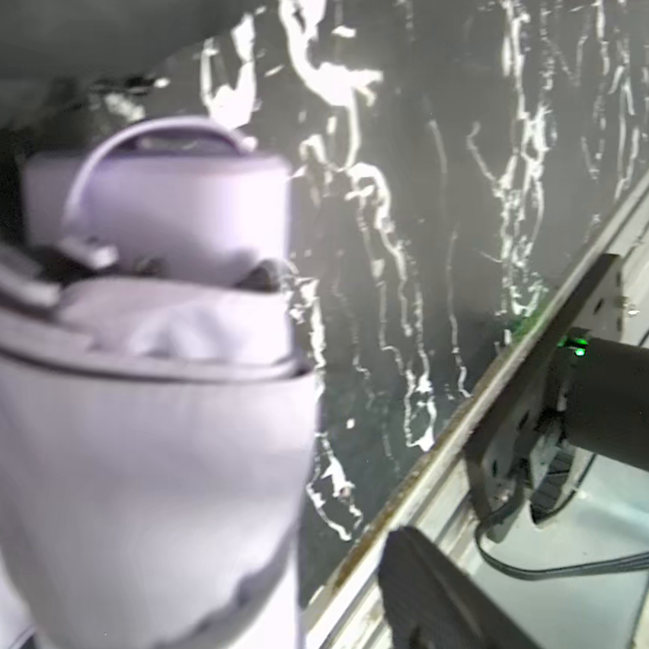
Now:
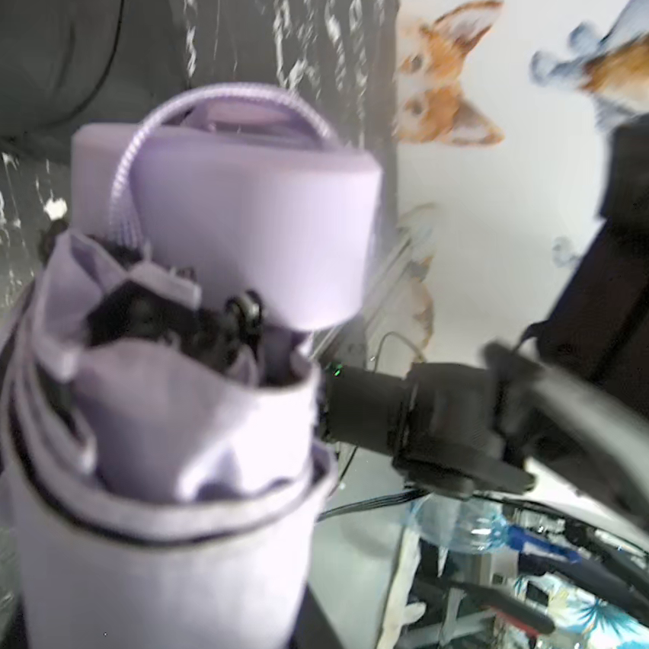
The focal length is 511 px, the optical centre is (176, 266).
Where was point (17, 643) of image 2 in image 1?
on the gripper
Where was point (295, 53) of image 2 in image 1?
out of view
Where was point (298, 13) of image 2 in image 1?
out of view
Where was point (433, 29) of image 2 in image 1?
out of view
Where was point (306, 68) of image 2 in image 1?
out of view
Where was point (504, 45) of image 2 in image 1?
out of view
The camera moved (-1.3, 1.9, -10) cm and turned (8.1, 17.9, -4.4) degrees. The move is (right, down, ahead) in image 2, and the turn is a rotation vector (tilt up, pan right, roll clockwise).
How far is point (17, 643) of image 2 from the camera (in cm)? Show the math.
Same point in image 1: it moves with the camera, so can't triangulate
Depth ≈ 6.7 cm
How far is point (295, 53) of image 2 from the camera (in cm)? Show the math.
Same point in image 1: out of view, so can't triangulate
Depth ≈ 36.6 cm
